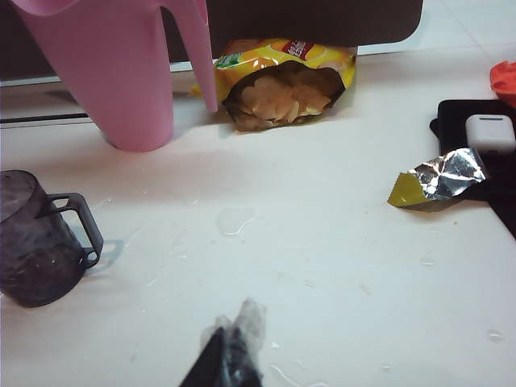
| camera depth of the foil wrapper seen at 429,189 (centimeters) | 33.4 |
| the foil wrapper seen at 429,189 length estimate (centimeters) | 8.8 |
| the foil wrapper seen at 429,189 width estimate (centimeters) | 4.7 |
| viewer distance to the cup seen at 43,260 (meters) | 0.304 |
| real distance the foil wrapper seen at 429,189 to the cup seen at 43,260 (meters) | 0.338 |
